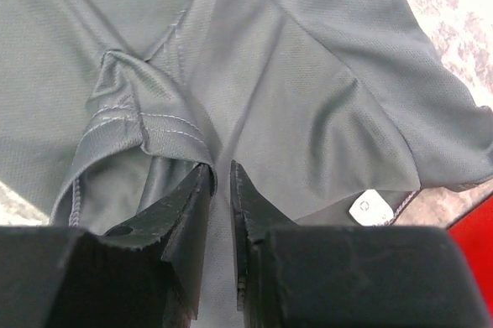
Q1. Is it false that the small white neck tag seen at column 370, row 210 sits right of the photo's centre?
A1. No.

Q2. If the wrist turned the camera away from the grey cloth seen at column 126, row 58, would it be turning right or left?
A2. Right.

